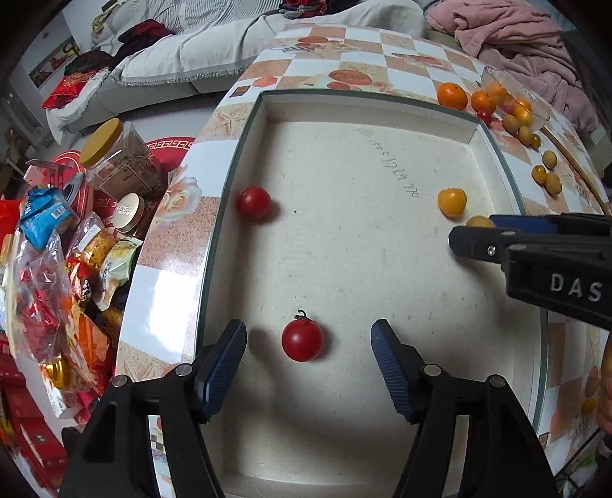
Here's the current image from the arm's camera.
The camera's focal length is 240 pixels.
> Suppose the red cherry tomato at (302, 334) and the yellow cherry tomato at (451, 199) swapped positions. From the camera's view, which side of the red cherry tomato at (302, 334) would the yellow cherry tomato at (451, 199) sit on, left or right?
left
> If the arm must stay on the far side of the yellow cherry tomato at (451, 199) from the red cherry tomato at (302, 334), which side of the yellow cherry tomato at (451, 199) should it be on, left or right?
right
